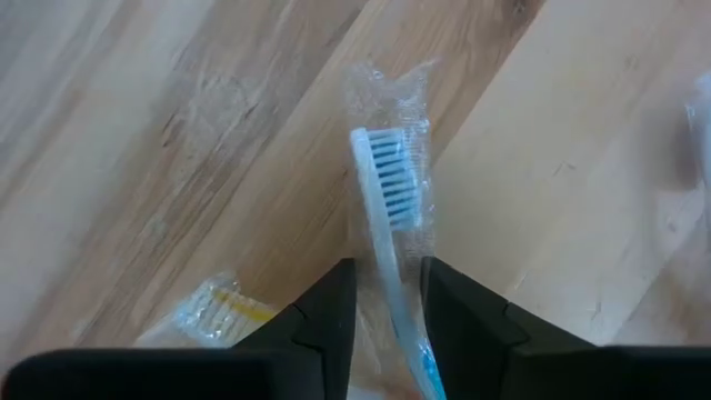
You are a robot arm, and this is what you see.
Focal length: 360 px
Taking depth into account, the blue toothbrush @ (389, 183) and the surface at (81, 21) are 10 centimetres apart.
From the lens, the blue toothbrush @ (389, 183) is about 10 centimetres away.
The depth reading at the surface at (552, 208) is 12 centimetres.
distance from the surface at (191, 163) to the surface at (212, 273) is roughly 3 centimetres
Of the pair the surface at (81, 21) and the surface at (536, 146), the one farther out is the surface at (536, 146).
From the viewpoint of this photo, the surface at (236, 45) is 10 centimetres away.
